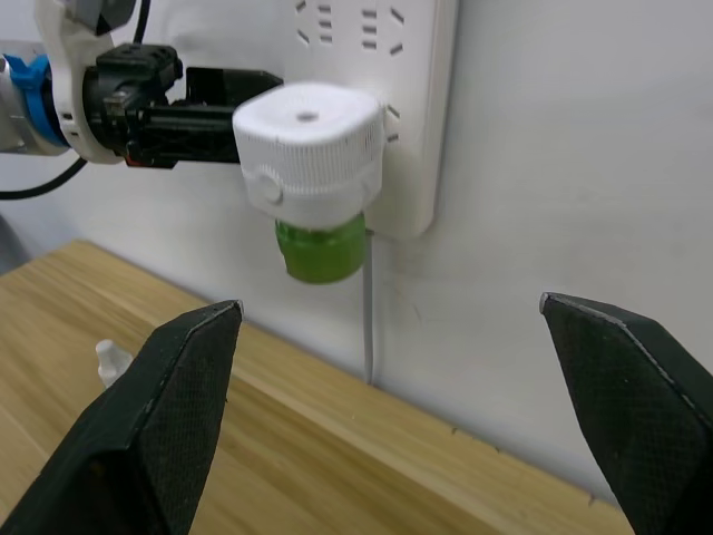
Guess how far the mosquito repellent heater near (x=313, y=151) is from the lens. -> The camera is 162 mm from the mosquito repellent heater near (x=313, y=151).
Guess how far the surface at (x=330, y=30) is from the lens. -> The camera is 199 mm from the surface at (x=330, y=30).
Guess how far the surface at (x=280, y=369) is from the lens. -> The camera is 383 mm from the surface at (x=280, y=369).
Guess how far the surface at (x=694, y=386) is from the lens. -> The camera is 63 mm from the surface at (x=694, y=386).
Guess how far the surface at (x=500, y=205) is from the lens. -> The camera is 232 mm from the surface at (x=500, y=205).
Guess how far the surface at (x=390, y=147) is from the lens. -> The camera is 213 mm from the surface at (x=390, y=147).
